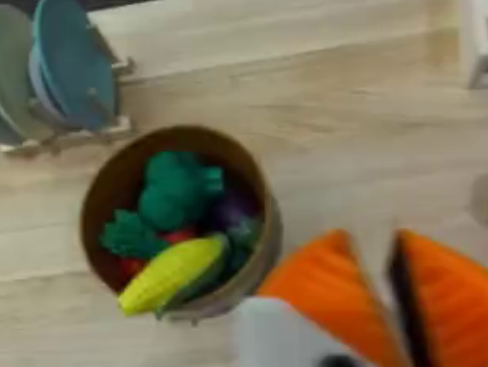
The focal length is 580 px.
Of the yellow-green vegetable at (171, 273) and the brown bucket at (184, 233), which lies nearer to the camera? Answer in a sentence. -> Between the yellow-green vegetable at (171, 273) and the brown bucket at (184, 233), the one more in the foreground is the yellow-green vegetable.
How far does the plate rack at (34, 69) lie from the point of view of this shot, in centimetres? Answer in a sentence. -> The plate rack at (34, 69) lies at roughly 47.3 centimetres from the camera.
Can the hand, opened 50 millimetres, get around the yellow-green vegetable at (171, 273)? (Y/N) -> Y
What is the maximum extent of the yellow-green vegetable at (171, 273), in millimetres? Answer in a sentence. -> The maximum extent of the yellow-green vegetable at (171, 273) is roughly 87 millimetres.
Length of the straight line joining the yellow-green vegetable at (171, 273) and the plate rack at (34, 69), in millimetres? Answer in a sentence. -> The real-world distance between the yellow-green vegetable at (171, 273) and the plate rack at (34, 69) is approximately 222 millimetres.
